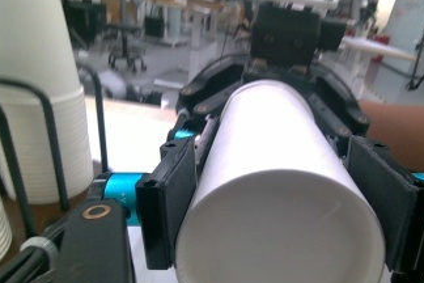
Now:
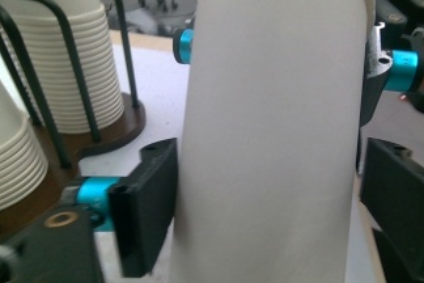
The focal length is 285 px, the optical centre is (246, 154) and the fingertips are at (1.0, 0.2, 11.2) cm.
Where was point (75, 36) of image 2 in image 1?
[55, 116]
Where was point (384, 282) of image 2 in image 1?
out of view
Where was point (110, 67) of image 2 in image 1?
[85, 140]
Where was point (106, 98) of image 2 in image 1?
[79, 169]
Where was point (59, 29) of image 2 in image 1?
[41, 111]
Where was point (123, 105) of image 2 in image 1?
[94, 173]
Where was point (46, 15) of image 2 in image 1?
[31, 99]
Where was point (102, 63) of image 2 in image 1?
[78, 137]
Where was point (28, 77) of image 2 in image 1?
[6, 154]
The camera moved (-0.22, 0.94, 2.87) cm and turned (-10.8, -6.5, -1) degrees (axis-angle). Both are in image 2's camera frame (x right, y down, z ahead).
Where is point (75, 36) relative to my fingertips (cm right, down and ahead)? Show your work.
Match in image 1: (55, 116)
Lens distortion: small
Without the rotation = (55, 116) rotated by (10.8, 6.5, 1) degrees = (93, 61)
Shift in y = 61 − 36 = 25 px
Pixels from centre = 61 − 154 = -93 px
Depth = (focal length × move down − pixels from centre × move ahead) / shift = (285 × 0.94 − (-93) × 2.87) / 25 = (267.9 − (-266.91)) / 25 = 534.81 / 25 = 21.4 cm
Right of the camera ≈ -13.0 cm
Down from the camera ≈ -9.0 cm
Offset = (right, down, depth) − fingertips = (-13.0, -9.0, 21.4) − (1.0, 0.2, 11.2) = (-14.0, -9.2, 10.2) cm
Between the fingers? no
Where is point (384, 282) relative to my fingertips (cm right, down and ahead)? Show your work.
Match in image 1: out of view, so can't triangulate
Depth ≈ 19.6 cm
Right of the camera = (x − centre x) × depth / focal length = (384 − 246) × 19.6 / 285 = 9.5 cm
Down from the camera = (y − centre y) × depth / focal length = (282 − 154) × 19.6 / 285 = 8.8 cm
Offset = (right, down, depth) − fingertips = (9.5, 8.8, 19.6) − (1.0, 0.2, 11.2) = (8.5, 8.6, 8.4) cm
Between the fingers? no
